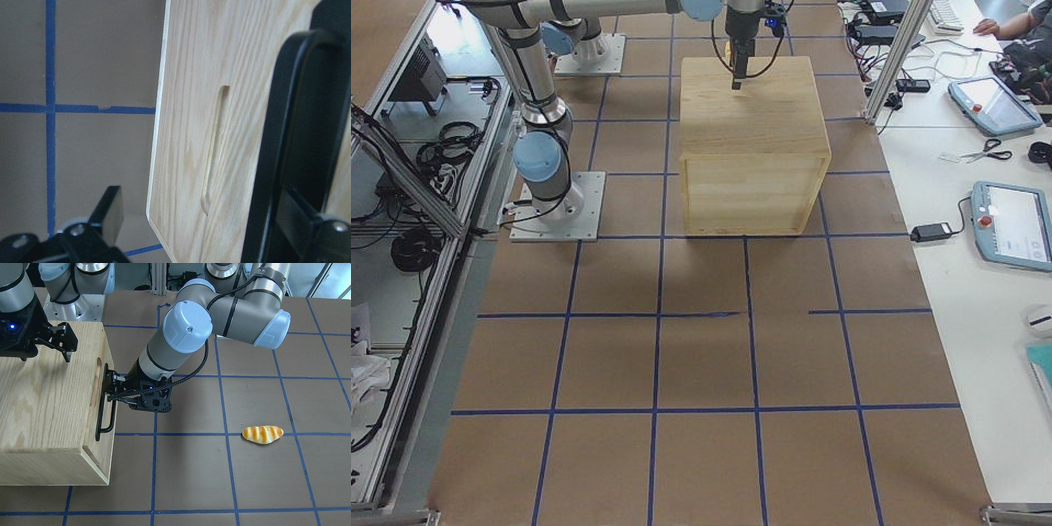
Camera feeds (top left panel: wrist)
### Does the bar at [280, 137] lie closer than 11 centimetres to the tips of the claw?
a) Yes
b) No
a

